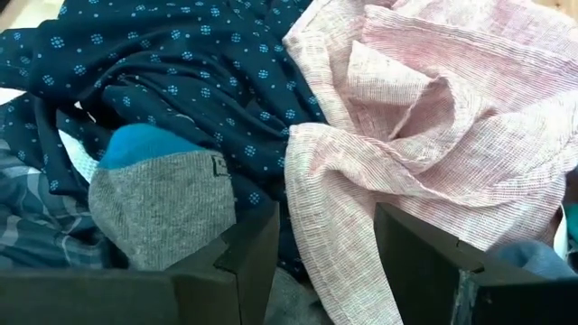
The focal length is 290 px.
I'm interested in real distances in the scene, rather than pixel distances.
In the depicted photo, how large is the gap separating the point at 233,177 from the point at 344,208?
1.96 inches

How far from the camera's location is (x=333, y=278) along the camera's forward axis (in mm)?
117

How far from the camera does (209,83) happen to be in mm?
142

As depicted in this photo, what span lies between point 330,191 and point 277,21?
12.4cm

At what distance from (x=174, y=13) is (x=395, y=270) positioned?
0.152 meters

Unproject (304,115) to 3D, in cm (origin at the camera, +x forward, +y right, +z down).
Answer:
(15.1, 0.7, -2.6)

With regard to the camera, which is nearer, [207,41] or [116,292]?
[116,292]

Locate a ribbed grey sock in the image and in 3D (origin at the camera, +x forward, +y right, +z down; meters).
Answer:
(163, 208), at (0.099, -0.044, 0.015)

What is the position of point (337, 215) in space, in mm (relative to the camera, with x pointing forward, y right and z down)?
(123, 19, 21)

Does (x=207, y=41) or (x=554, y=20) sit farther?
(x=554, y=20)

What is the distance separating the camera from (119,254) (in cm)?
12.4

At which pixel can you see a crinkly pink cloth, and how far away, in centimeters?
(433,118), 13.4 centimeters

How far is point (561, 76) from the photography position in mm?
149

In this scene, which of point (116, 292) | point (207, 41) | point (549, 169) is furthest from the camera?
point (207, 41)

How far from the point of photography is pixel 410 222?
0.275 ft

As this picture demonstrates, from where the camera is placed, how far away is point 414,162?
0.399 ft

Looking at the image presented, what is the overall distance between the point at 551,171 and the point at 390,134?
0.232 feet

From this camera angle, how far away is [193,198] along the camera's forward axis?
102mm

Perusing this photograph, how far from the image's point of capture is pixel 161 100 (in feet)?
0.429
